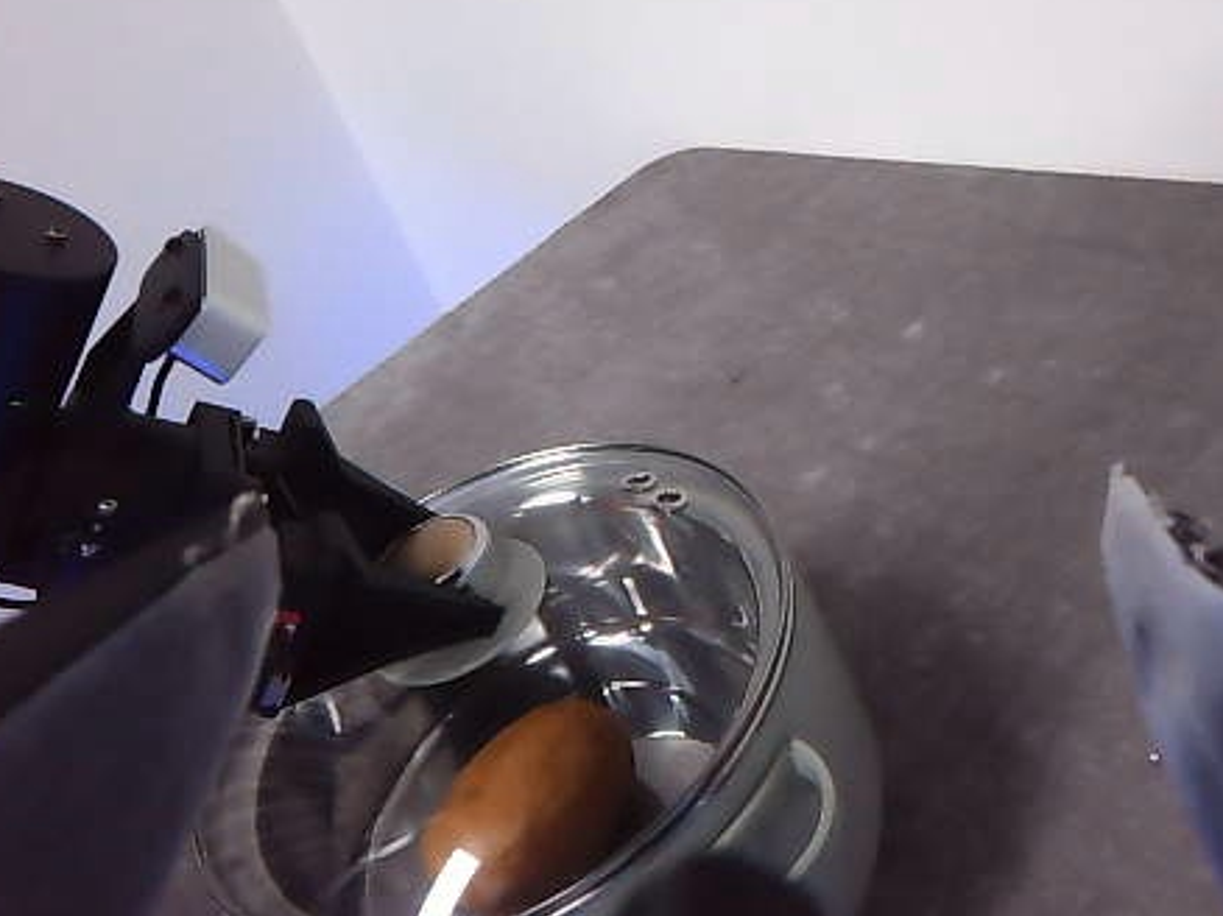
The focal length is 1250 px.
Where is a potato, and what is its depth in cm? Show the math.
Pixel: (523, 800)
Edge pixels: (478, 867), (620, 725)
Size in the image = √((620 - 478)² + (867 - 725)²) = 201 px
Real size ≈ 7.4 cm
Distance from the camera = focal length · real size / size in the image = 1250 · 7.4 / 201 = 46.0 cm
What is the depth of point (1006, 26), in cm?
88.2
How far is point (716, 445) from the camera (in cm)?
77.5
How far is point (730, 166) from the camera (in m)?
1.12
